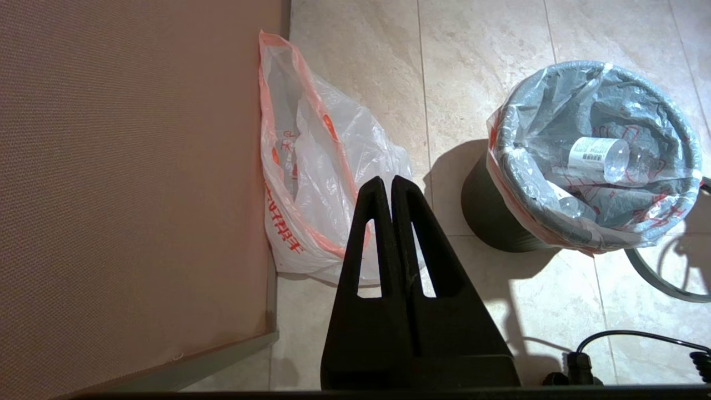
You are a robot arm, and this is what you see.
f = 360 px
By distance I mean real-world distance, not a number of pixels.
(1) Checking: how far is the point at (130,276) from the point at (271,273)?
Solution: 37.3 cm
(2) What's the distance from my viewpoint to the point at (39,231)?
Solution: 17.1 cm
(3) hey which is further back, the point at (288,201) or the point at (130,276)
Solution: the point at (288,201)
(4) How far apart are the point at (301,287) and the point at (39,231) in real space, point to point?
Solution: 52.4 cm
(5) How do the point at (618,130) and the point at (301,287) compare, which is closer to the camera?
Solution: the point at (618,130)
